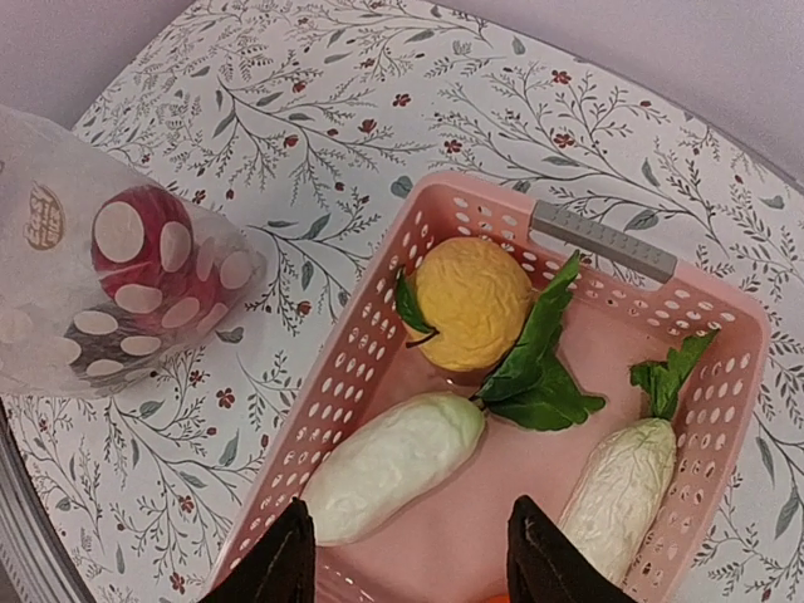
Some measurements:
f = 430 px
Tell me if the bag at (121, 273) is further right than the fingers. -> No.
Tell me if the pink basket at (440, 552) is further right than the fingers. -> Yes.
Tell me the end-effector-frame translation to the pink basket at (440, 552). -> Right: 2.2 cm, down: 15.7 cm and forward: 8.4 cm.
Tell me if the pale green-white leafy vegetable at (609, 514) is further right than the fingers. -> Yes.
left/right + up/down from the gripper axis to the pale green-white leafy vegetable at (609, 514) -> Right: 10.6 cm and down: 9.3 cm.
